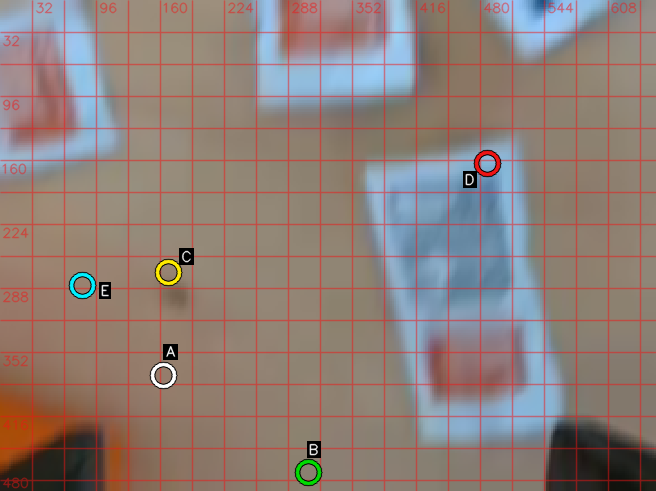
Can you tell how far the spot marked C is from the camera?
7.8 in

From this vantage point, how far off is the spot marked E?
7.9 in

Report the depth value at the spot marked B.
8.2 in

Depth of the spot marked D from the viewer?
7.3 in

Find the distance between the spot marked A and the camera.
8.1 in

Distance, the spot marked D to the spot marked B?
3.2 in

